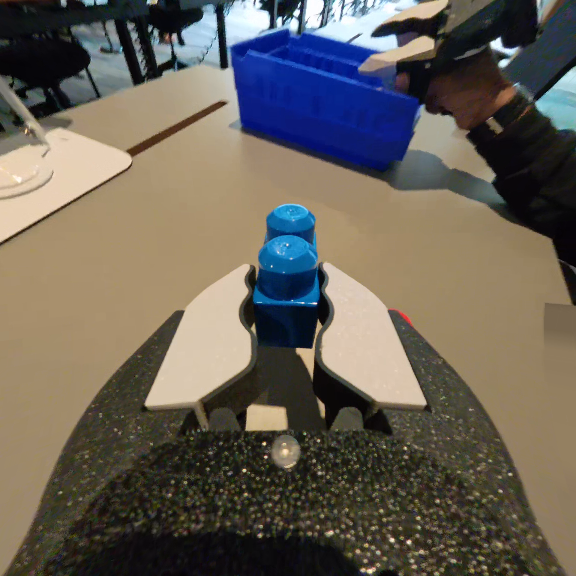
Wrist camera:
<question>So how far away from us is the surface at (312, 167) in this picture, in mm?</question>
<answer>380 millimetres</answer>
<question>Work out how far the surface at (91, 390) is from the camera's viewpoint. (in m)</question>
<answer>0.174 metres</answer>
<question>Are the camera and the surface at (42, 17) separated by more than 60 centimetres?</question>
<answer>yes</answer>
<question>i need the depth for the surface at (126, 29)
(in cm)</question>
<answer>163.9 centimetres</answer>
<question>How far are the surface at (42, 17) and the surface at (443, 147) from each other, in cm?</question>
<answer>183.5 centimetres</answer>
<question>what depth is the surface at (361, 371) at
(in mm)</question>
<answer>72 millimetres</answer>
